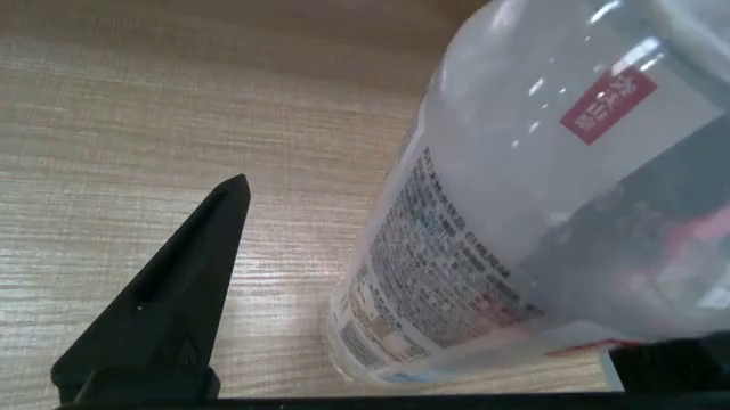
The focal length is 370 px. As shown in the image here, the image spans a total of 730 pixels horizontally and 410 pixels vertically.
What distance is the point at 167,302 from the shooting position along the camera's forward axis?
76mm

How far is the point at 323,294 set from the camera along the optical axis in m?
0.175

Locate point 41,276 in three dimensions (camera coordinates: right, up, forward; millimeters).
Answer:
(-122, -28, 141)

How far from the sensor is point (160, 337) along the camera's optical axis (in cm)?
6.9

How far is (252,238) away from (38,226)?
8.2 cm

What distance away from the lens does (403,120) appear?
0.241 m

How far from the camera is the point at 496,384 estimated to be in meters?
0.190

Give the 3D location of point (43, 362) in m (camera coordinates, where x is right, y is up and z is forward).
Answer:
(-0.112, -0.057, 0.130)

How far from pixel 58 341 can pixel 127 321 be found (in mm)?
95

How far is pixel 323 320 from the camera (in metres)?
0.169

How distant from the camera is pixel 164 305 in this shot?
0.244 feet

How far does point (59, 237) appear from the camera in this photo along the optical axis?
148 millimetres

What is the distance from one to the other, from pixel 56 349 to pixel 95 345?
0.315 feet

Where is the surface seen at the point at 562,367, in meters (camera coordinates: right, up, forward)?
(0.109, -0.090, 0.202)

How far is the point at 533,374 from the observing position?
19.8cm
